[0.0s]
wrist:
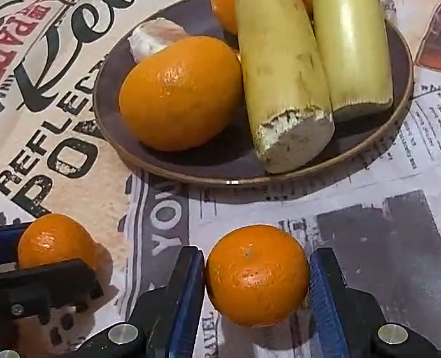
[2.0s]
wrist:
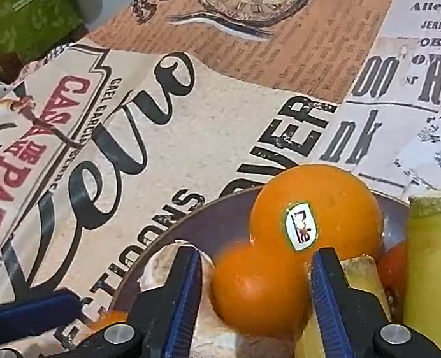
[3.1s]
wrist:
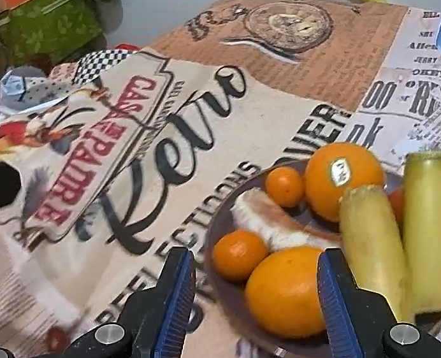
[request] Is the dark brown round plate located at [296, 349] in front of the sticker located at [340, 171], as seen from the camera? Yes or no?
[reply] yes
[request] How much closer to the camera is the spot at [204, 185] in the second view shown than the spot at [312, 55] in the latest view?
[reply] 225 mm
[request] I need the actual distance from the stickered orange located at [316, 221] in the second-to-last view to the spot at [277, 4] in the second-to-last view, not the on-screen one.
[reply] 319 mm
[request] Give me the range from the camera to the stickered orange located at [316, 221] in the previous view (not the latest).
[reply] 165 mm
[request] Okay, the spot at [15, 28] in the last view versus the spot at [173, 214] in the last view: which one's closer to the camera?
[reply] the spot at [173, 214] in the last view
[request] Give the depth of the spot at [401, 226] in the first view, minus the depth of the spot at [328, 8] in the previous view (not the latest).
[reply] -221 mm
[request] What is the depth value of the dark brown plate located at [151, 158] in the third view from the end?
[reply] 196 mm
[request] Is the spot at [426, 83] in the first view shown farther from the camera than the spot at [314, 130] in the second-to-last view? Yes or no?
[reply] no
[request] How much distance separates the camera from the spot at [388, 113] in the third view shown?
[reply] 401 mm
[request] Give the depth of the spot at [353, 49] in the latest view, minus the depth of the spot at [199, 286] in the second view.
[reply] 386 mm
